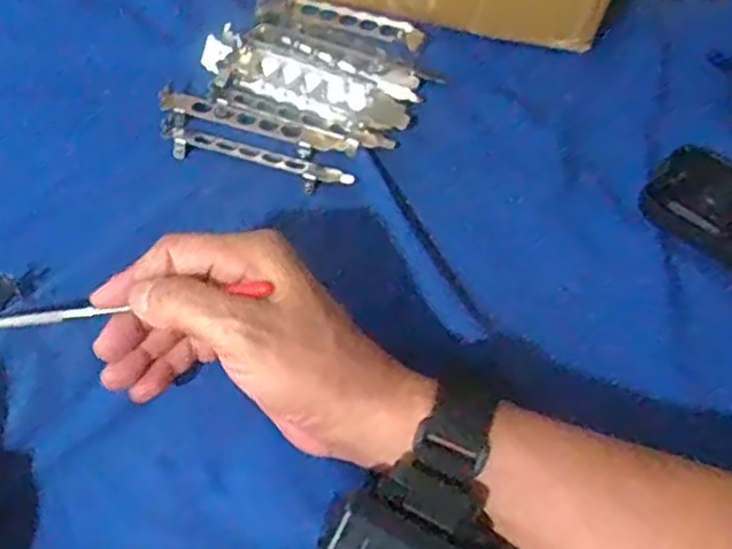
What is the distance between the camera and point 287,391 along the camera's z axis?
32.0 centimetres

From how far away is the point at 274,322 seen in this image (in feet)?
1.037

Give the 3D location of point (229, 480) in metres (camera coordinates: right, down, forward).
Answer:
(-0.065, 0.097, 0.363)

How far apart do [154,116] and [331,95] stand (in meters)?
0.113

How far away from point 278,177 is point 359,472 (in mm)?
188

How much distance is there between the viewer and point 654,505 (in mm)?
321

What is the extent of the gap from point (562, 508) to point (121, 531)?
0.188 m

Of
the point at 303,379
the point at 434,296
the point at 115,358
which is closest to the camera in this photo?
the point at 303,379

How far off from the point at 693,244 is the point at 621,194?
0.045 meters

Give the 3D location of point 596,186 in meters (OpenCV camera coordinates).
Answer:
(0.128, -0.052, 0.477)

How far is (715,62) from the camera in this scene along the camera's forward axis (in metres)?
0.557

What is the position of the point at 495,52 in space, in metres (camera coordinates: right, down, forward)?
(0.081, -0.145, 0.519)

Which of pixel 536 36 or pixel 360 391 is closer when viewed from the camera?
pixel 360 391

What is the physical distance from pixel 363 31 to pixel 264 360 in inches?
11.37

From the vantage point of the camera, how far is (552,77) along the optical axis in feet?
1.705

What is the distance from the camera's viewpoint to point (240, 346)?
31.3cm

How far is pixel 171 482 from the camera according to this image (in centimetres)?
36.2

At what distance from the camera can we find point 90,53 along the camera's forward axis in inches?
19.16

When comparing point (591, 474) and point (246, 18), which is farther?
point (246, 18)

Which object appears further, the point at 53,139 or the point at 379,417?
the point at 53,139

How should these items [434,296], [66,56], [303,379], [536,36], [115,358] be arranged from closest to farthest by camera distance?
[303,379], [115,358], [434,296], [66,56], [536,36]

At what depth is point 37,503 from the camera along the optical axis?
0.346m

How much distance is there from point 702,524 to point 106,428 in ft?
0.827
